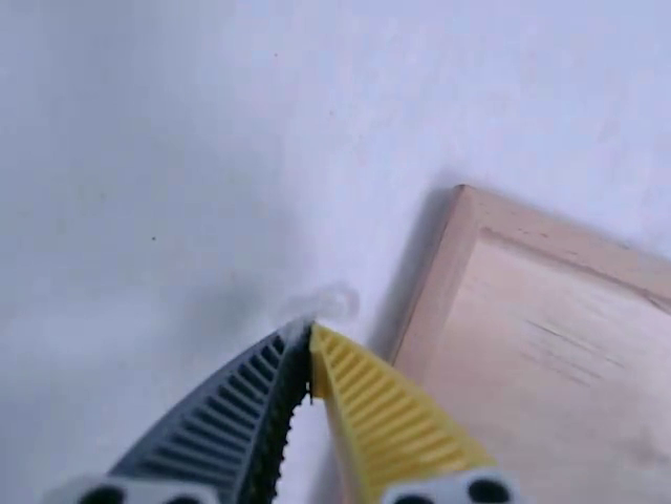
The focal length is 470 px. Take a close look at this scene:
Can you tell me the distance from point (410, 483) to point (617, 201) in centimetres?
11.3

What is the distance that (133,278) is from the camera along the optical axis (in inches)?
5.44

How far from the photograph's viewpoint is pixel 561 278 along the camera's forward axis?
14.5 centimetres

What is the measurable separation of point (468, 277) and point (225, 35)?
100 mm

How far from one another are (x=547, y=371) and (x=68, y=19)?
0.572 feet

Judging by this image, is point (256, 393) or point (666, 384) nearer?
point (256, 393)

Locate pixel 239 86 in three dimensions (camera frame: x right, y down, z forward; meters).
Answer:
(-0.028, -0.048, 0.138)

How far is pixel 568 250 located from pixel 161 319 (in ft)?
0.405

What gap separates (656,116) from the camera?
5.69 inches

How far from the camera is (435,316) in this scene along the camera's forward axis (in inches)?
5.63

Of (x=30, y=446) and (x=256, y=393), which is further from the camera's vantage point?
(x=30, y=446)

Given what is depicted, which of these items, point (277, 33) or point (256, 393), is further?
point (277, 33)

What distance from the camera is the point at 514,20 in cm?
14.1

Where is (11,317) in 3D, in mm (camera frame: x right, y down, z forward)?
(-93, 19, 137)

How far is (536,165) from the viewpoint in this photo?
0.143 m

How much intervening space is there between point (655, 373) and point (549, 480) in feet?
0.153

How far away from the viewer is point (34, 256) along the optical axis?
0.136 m

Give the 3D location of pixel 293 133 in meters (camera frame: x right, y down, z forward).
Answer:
(-0.012, -0.035, 0.139)

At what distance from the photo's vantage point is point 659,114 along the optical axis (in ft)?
0.474

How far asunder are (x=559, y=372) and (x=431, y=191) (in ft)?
0.222

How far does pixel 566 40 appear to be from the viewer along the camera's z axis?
142 millimetres
